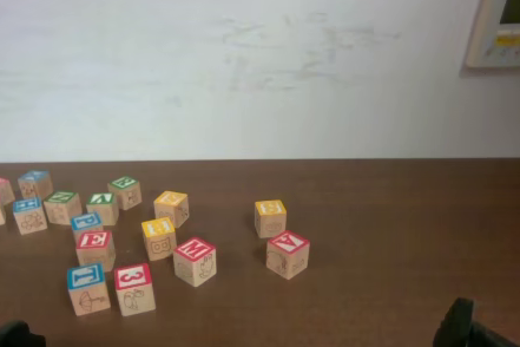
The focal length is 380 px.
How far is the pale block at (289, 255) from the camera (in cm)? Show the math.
True span ≈ 4.3 cm
Edge pixels: (267, 244), (306, 264)
Span in the image = √((306 - 267)² + (264 - 244)²) = 44 px
Depth = focal length × true span / span in the image = 380 × 4.3 / 44 = 37.1 cm
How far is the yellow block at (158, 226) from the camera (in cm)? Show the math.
True span ≈ 2.9 cm
Edge pixels: (144, 230), (171, 224)
Span in the image = √((171 - 144)² + (230 - 224)²) = 28 px
Depth = focal length × true span / span in the image = 380 × 2.9 / 28 = 39.4 cm
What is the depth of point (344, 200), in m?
0.504
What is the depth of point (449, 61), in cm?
54.5
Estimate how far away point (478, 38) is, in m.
0.520
